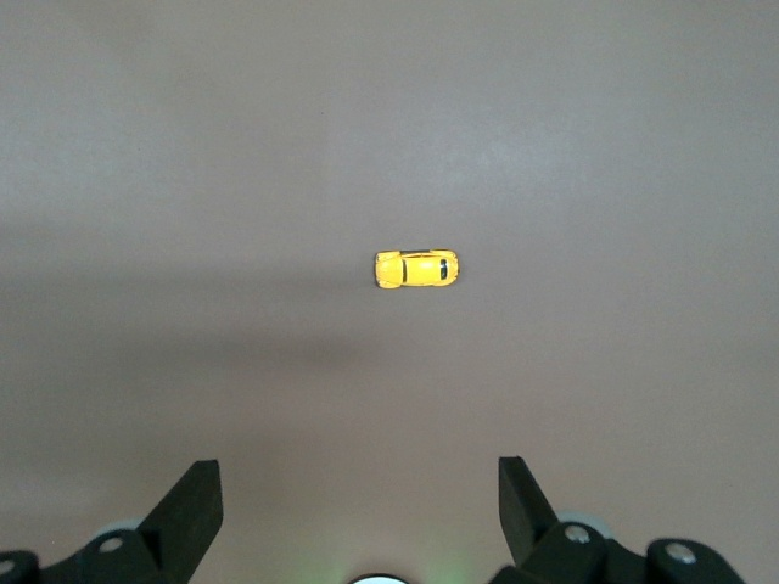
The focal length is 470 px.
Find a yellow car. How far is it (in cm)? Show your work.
Location: (420, 267)
Endpoints: (375, 270), (457, 267)
Span in pixels = √((457 - 375)² + (270 - 267)²) = 82 px
Physical span ≈ 10.3 cm
Depth = focal length × physical span / span in pixels = 470 × 10.3 / 82 = 59.0 cm
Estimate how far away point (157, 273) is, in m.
0.634
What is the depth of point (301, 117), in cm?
59.3
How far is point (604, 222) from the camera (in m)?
0.606
